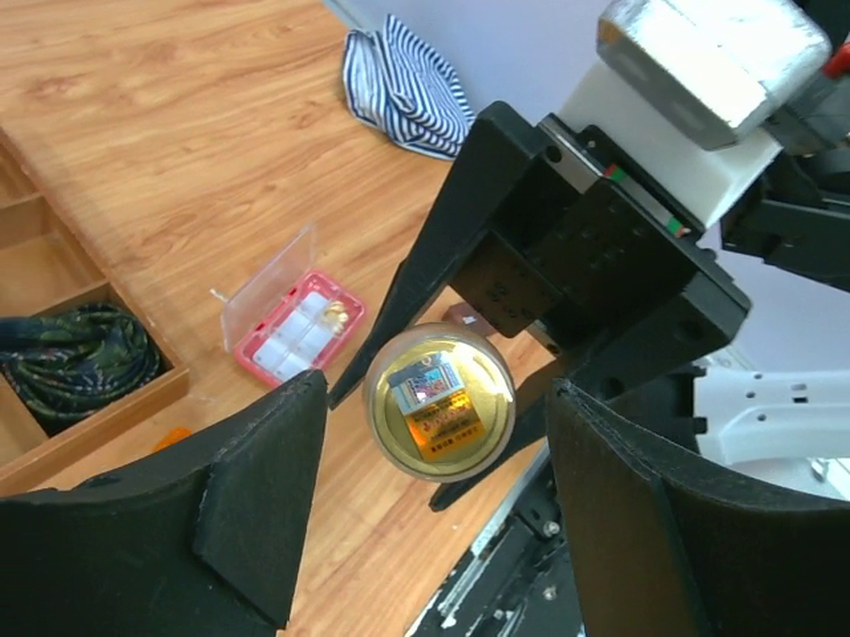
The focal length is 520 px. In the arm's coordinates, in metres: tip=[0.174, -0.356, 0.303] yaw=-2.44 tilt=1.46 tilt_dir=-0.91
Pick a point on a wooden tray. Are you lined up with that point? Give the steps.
Wooden tray: pixel (51, 271)
Where the gripper would land if lowered vertically: (430, 387)
Gap right in the picture ≈ -0.208 m
Gap up in the picture ≈ 0.173 m
Picture right, in the arm's axes = (cos(yaw), sin(yaw)) = (cos(-2.44), sin(-2.44)) = (-0.764, -0.645)
Picture up, in the arm's axes = (-sin(yaw), cos(yaw)) = (0.645, -0.764)
Move = gap right × picture right + gap up × picture up = -0.208 × (-0.764, -0.645) + 0.173 × (0.645, -0.764) = (0.270, 0.002) m
Goal = tip + move = (0.174, -0.356) + (0.270, 0.002) = (0.444, -0.354) m
Length of the move = √(0.270² + 0.002²) = 0.270 m
Lined up (within 0.02 m)? 0.270 ≥ 0.02, so no
